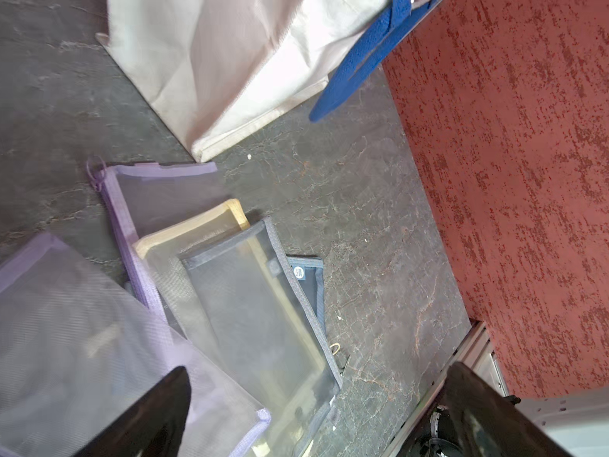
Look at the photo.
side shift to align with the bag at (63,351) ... left 8 inches
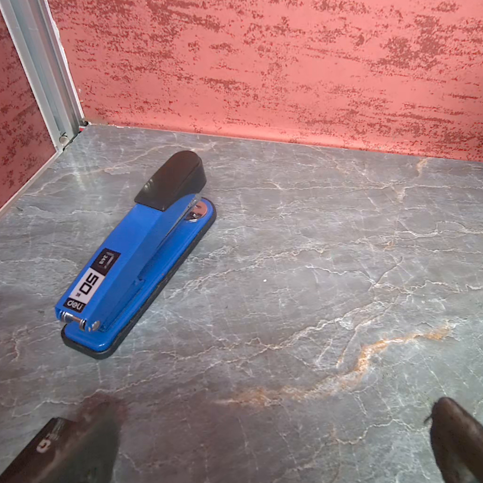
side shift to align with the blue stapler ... left 3 inches
